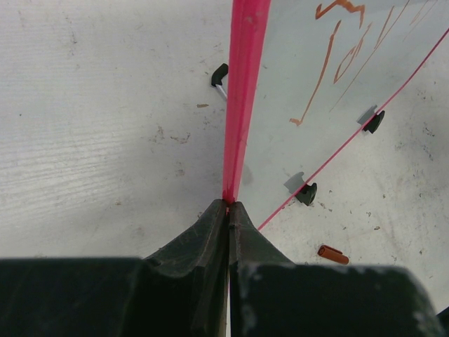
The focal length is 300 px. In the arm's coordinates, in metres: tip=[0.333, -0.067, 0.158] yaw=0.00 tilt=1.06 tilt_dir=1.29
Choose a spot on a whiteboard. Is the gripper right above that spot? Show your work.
Whiteboard: at (302, 116)
Spot straight below the gripper: (164, 205)
Gap right in the image ~ 0.160 m
Gap up in the image ~ 0.108 m
Image right, in the arm's axes = (cos(yaw), sin(yaw)) = (cos(0.00), sin(0.00)) = (1.000, 0.000)
Image up, in the arm's axes = (-sin(yaw), cos(yaw)) = (0.000, 1.000)
Move = gap right * image right + gap up * image up = 0.160 * (1.000, 0.000) + 0.108 * (0.000, 1.000) = (0.160, 0.108) m
Goal = tip + move = (0.333, -0.067) + (0.160, 0.108) = (0.493, 0.041) m
Length of the move = sqrt(0.160**2 + 0.108**2) = 0.193 m
Lined up (within 0.02 m)? 0.193 >= 0.02, so no
